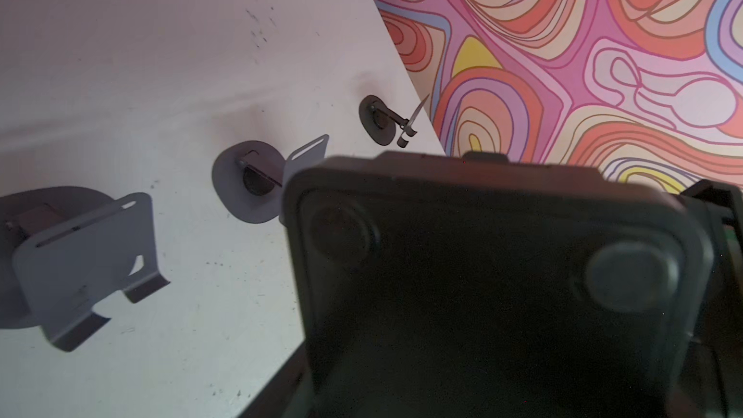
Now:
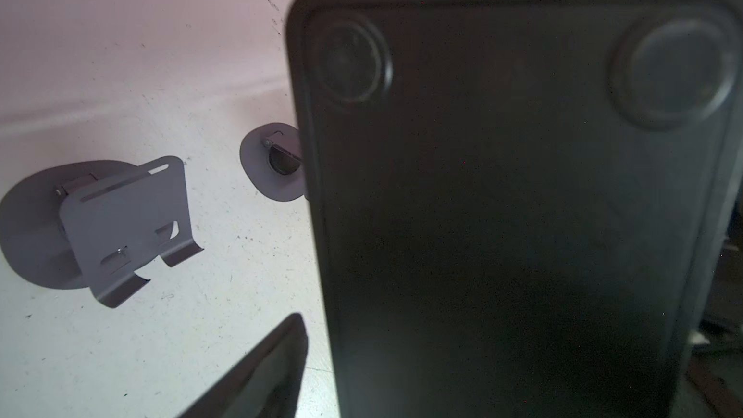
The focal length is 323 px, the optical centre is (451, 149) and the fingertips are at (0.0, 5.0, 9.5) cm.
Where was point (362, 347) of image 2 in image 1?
out of view
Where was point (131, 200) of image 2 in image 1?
[93, 240]
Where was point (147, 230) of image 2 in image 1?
[109, 268]
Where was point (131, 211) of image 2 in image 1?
[92, 251]
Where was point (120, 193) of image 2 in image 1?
[81, 234]
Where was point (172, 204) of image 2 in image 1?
[138, 241]
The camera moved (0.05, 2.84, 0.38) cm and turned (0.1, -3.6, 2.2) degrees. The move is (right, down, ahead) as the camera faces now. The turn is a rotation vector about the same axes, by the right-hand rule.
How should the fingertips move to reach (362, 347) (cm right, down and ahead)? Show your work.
Same point in image 1: out of view, so can't triangulate
Depth ≈ 7.0 cm
Right of the camera ≈ -1.9 cm
Down from the camera ≈ 4.1 cm
From the fingertips = (right, down, depth) − fingertips = (-1.9, 4.1, 7.0) − (0.0, 5.0, 9.5) = (-1.9, -0.9, -2.5) cm
Between the fingers? no
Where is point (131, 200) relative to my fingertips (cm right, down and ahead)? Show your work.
Same point in image 1: (93, 240)
Lens distortion: small
Without the rotation = (93, 240) rotated by (-0.1, 3.6, -2.2) degrees = (139, 247)
Disparity in y = 247 − 200 = 47 px
Pixels from centre = 247 − 149 = 98 px
Depth = (focal length × move down − pixels from centre × move ahead) / disparity = (323 × 2.84 − 98 × 0.38) / 47 = (917.32 − 37.24) / 47 = 880.08 / 47 = 18.7 cm
Right of the camera ≈ -18.6 cm
Down from the camera ≈ 2.8 cm
From the fingertips = (right, down, depth) − fingertips = (-18.6, 2.8, 18.7) − (0.0, 5.0, 9.5) = (-18.6, -2.2, 9.2) cm
Between the fingers? no
